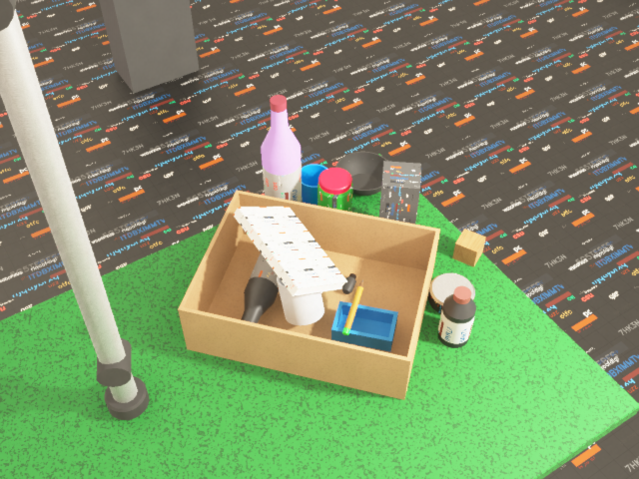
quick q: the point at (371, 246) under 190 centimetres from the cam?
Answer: Yes.
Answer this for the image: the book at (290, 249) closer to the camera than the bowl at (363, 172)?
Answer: Yes.
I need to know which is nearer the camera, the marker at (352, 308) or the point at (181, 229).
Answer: The marker at (352, 308).
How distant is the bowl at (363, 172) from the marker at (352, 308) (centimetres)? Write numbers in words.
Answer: Forty-two centimetres.
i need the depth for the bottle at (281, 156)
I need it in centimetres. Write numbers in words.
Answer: One hundred forty-four centimetres.
